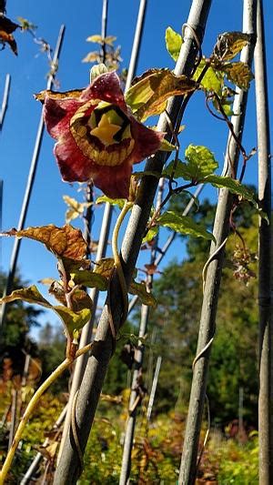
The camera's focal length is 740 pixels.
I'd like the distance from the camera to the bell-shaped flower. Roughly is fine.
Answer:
20 cm.
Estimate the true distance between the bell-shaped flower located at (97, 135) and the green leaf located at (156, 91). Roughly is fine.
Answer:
2 cm.
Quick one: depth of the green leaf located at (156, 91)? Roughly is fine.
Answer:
21 cm.
